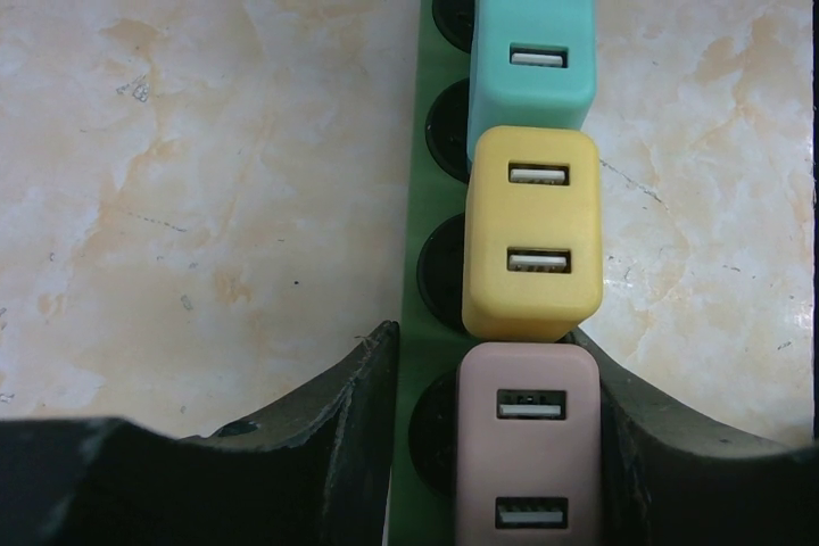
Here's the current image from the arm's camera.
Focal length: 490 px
If you covered the half of the photo that does show the yellow plug at (534, 224), which half would stay visible, left or right?
Answer: left
To push the yellow plug at (534, 224) out of the shot without it ever being centred, should the camera turn right or left?
Answer: left
